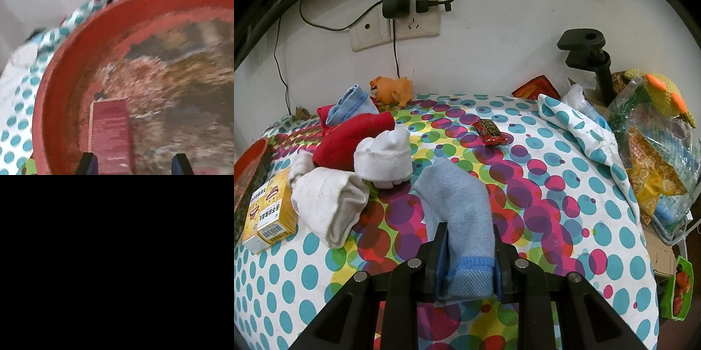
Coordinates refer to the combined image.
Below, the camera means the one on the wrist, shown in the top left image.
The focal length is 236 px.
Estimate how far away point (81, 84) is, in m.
0.23
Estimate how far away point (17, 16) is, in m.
0.60
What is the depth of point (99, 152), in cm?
15.0
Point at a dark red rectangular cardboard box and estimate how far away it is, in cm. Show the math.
Pixel: (110, 138)
Endpoints: (87, 145), (133, 144)
Span in the image = √((133 - 87)² + (145 - 144)²) = 46 px
Physical span ≈ 3.1 cm
Depth = focal length × physical span / span in the image = 236 × 3.1 / 46 = 15.9 cm
